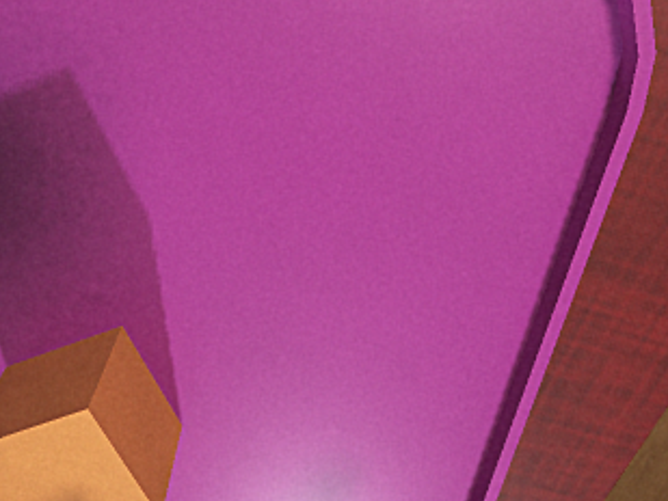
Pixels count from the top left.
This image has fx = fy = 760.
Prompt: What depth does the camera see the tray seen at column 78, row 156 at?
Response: 19.5 cm

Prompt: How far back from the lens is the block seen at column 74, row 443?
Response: 18.6 cm

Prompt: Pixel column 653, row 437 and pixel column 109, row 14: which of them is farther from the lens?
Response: pixel column 653, row 437

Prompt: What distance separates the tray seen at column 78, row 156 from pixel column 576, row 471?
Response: 18.3 cm

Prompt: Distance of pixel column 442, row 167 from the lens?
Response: 19.9 cm

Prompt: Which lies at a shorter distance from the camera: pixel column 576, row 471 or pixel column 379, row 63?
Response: pixel column 379, row 63

